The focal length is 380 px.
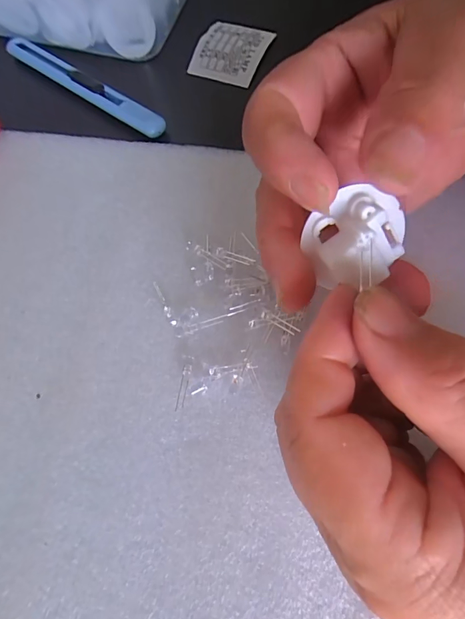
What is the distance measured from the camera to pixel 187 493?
149mm

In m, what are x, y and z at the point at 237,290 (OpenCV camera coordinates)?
(0.003, -0.008, 0.181)

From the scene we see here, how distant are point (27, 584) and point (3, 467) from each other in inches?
1.88

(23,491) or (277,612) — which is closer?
(277,612)

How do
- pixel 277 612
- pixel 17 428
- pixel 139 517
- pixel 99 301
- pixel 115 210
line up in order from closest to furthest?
pixel 277 612 → pixel 139 517 → pixel 17 428 → pixel 99 301 → pixel 115 210

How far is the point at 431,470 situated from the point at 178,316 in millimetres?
125

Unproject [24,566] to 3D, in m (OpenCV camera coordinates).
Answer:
(-0.082, 0.101, 0.143)

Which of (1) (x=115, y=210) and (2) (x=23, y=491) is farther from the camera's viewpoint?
(1) (x=115, y=210)

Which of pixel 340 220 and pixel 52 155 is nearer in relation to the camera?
pixel 340 220

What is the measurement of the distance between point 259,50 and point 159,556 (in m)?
0.294

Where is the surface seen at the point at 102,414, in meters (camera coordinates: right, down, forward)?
(-0.057, 0.047, 0.166)

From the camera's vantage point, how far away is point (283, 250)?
120 mm

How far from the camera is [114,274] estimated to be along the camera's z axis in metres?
0.198

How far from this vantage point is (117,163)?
22.8 centimetres

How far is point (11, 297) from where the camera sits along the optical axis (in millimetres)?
197

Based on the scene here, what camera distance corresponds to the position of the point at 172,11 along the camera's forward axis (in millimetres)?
289

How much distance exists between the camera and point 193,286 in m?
0.188

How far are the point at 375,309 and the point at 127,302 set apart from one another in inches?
5.07

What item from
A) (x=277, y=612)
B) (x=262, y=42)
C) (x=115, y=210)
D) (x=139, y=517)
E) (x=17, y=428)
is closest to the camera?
(x=277, y=612)

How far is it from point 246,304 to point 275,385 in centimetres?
4.0

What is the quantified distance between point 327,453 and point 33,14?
32.6cm

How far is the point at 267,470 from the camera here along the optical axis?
0.487 ft

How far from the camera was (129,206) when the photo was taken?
21.5 centimetres
